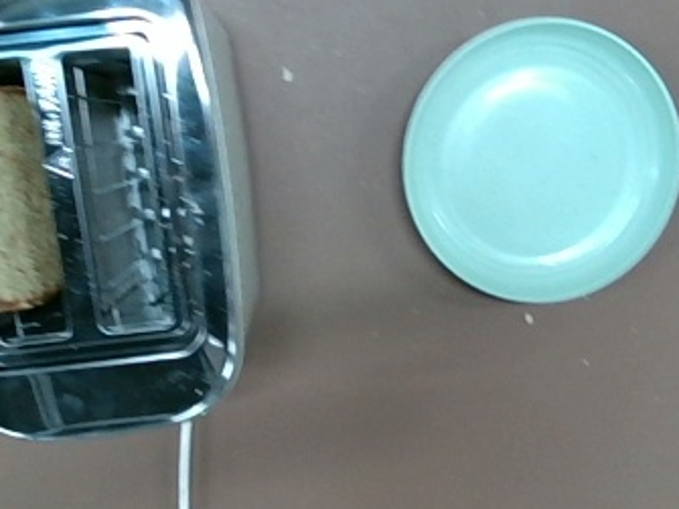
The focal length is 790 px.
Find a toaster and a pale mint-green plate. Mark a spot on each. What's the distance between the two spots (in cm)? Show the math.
Toaster: pixel (201, 173), depth: about 38.5 cm
Pale mint-green plate: pixel (546, 159), depth: about 57.0 cm
Offset across the image: about 22.0 cm
Depth offset = 57.0 - 38.5 = 18.5 cm
Straight-line distance = sqrt(offset across the image^2 + depth offset^2) = sqrt(22.0^2 + 18.5^2) = 28.7 cm
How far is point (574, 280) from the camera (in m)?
0.58
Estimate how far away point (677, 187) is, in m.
0.56
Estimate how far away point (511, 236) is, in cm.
57.8
